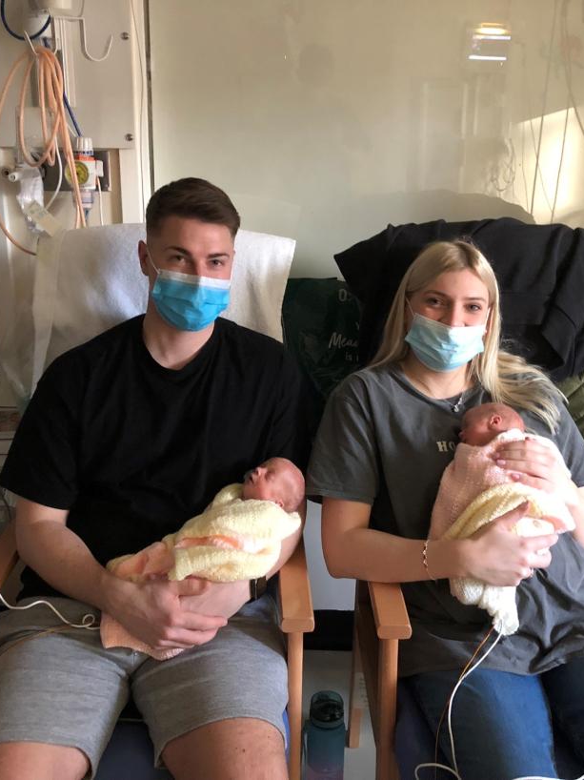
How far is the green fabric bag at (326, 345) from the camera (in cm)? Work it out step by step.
Edge pixels: (322, 278), (322, 399)
True span: about 31.6 cm
Span in the image = 399 - 278 = 121 px
Focal length: about 810 px
Depth = focal length * true span / span in the image = 810 * 31.6 / 121 = 211.5 cm
